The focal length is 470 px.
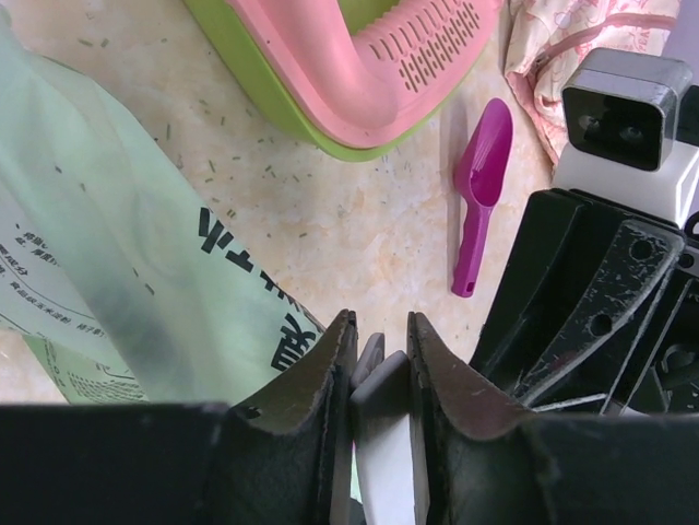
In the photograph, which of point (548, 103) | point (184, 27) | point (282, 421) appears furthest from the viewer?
point (548, 103)

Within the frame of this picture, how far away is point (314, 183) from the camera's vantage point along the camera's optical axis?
420mm

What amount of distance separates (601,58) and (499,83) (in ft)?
1.520

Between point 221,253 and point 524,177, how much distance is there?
598 millimetres

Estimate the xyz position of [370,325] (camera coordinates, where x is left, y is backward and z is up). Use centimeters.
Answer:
(-2.3, -48.8, -6.5)

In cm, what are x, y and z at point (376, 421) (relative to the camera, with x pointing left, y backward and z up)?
(-0.7, -12.0, -4.1)

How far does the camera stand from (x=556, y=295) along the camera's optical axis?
203mm

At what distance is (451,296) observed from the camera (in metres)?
0.578

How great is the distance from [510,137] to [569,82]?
1.227 feet

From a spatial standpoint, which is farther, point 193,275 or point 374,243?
point 374,243

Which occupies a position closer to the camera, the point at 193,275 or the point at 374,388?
the point at 374,388

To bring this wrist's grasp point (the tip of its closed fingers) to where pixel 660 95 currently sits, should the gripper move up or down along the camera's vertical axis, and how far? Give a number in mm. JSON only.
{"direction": "up", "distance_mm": 80}

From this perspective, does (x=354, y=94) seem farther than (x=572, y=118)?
Yes

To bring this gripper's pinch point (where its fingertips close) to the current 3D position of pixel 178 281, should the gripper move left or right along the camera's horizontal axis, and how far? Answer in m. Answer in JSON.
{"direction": "left", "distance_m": 0.071}

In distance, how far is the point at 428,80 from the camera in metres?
0.356

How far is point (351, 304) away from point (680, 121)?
33.4 centimetres

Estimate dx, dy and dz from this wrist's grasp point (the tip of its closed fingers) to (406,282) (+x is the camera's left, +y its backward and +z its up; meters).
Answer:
(-0.053, -0.370, -0.003)

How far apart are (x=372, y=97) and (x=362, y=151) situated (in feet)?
0.149

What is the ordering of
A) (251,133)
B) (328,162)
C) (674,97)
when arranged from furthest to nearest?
(328,162), (251,133), (674,97)

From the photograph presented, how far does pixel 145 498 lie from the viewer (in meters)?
0.033

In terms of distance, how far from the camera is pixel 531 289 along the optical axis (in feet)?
0.648

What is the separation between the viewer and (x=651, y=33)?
605 mm

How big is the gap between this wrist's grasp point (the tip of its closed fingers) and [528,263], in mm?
88

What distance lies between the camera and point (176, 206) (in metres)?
0.166

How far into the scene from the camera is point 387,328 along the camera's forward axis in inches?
19.83

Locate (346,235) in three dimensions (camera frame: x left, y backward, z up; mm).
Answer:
(2, -454, 26)

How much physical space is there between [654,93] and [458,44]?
24.6cm
